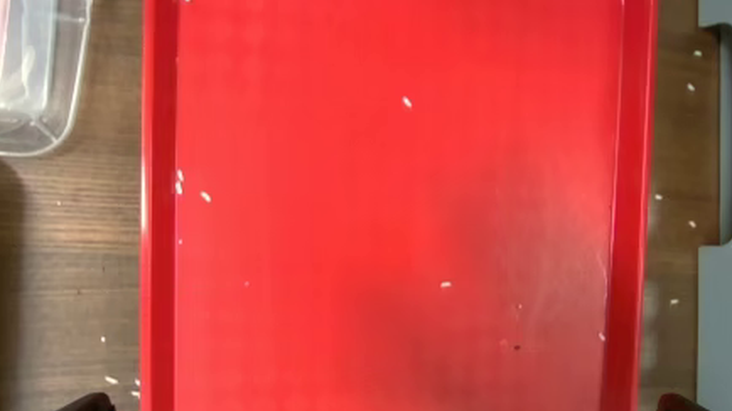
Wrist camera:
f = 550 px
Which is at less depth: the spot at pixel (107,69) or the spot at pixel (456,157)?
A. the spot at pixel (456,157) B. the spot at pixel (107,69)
B. the spot at pixel (107,69)
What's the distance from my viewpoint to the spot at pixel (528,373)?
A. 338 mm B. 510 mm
A. 338 mm
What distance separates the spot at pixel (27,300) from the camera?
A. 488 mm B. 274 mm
B. 274 mm
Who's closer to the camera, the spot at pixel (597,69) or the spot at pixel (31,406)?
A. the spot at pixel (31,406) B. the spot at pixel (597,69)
A. the spot at pixel (31,406)
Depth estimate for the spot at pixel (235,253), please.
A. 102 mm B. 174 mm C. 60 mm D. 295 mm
D. 295 mm
